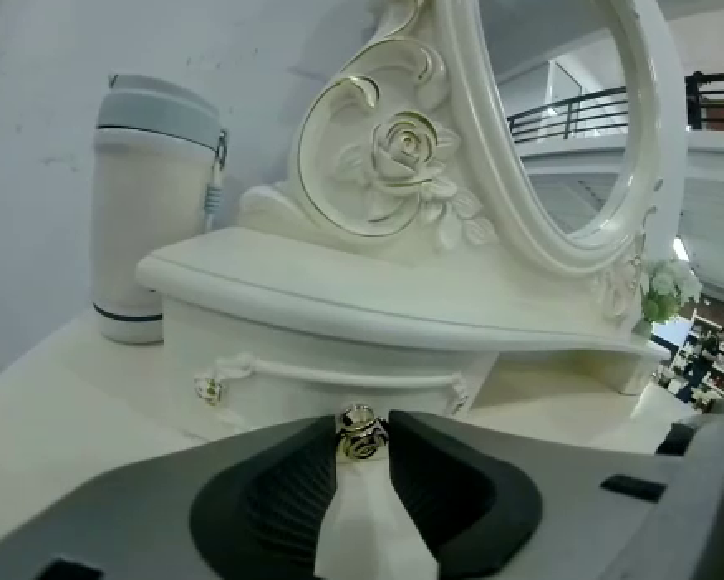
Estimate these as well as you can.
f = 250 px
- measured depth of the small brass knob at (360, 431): 10.2 cm
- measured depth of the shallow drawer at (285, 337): 9.2 cm
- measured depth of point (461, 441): 7.0 cm
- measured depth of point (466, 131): 19.8 cm
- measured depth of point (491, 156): 20.5 cm
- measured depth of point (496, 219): 24.1 cm
